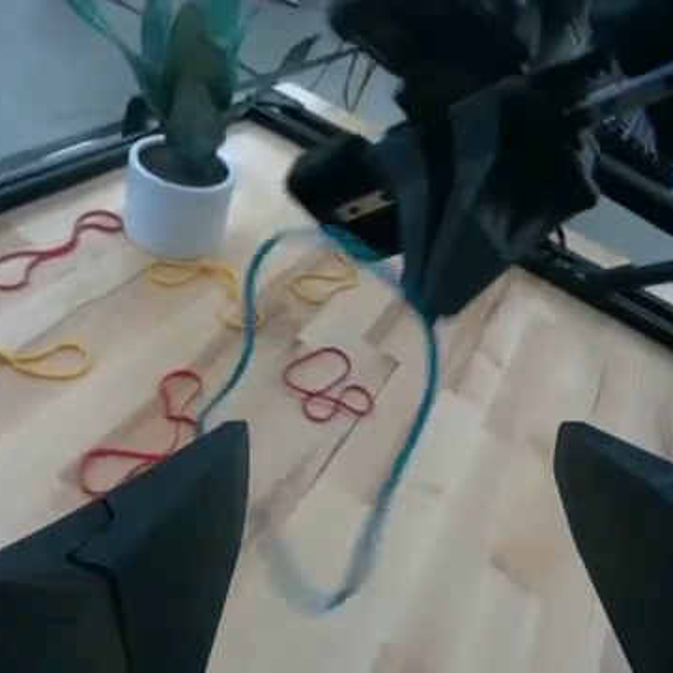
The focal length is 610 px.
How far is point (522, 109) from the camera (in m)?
0.193
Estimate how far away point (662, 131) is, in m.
0.203
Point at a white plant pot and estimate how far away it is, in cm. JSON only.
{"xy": [178, 215], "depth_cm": 52.3}
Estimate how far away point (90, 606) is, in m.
0.053
